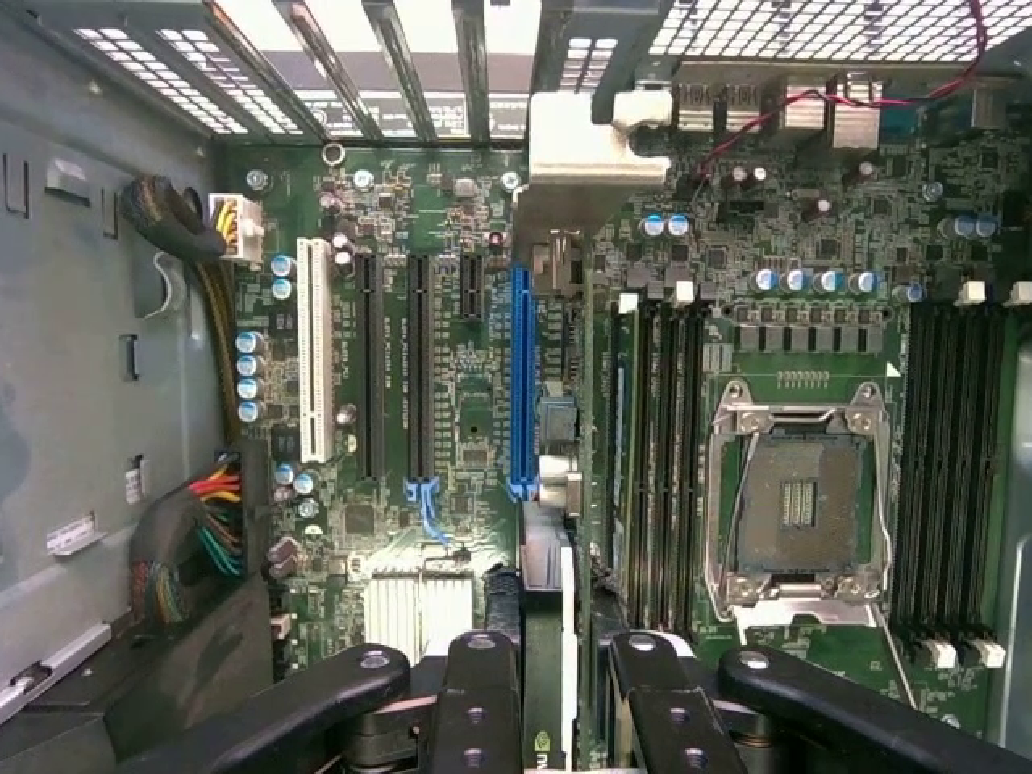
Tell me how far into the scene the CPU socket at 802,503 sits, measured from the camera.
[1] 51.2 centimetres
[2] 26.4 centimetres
2
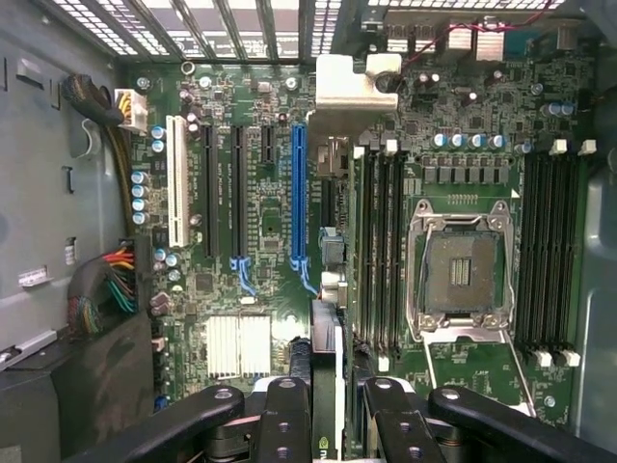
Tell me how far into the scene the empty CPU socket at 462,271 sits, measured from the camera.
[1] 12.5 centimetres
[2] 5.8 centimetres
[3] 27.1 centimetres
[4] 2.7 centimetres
3
